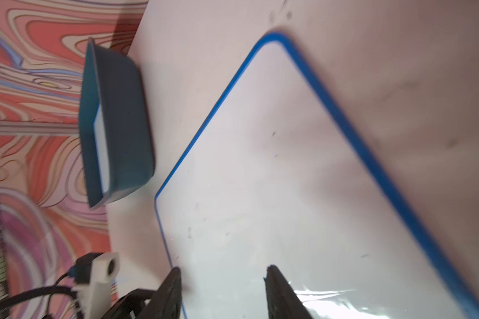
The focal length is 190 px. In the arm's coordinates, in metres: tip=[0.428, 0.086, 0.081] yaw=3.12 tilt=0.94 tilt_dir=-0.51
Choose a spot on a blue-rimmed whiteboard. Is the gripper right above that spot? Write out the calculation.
Blue-rimmed whiteboard: at (277, 190)
Going straight down, the gripper lands at: (303, 237)
Offset right in the image ≈ -0.022 m
Offset up in the image ≈ 0.031 m
Image right, in the arm's axes = (cos(yaw), sin(yaw)) = (cos(3.12), sin(3.12)) = (-1.000, 0.022)
Image up, in the arm's axes = (-sin(yaw), cos(yaw)) = (-0.022, -1.000)
Move = offset right * image right + offset up * image up = -0.022 * (-1.000, 0.022) + 0.031 * (-0.022, -1.000) = (0.021, -0.031) m
Target = tip + move = (0.428, 0.086) + (0.021, -0.031) = (0.449, 0.055) m
Distance to move = sqrt(0.021^2 + (-0.031)^2) = 0.037 m
Lined up (within 0.02 m)? 0.037 >= 0.02, so no
